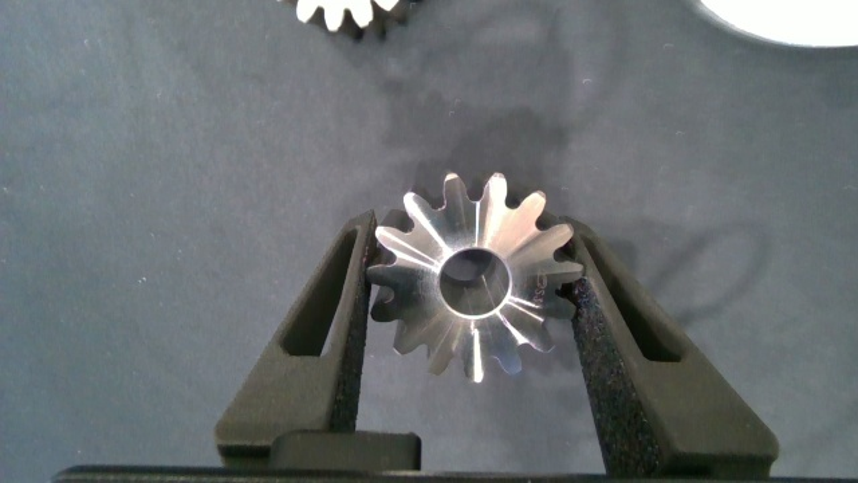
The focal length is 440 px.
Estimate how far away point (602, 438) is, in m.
0.087
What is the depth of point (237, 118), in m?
0.152
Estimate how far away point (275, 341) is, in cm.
7.7
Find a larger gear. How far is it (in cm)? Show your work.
Location: (492, 275)
Edge pixels: (458, 353), (494, 175)
Size in pixels = √((494 − 458)² + (353 − 175)²) = 182 px
Actual size ≈ 4.3 cm
Depth = focal length × actual size ÷ size in pixels = 440 × 4.3 ÷ 182 = 10.4 cm
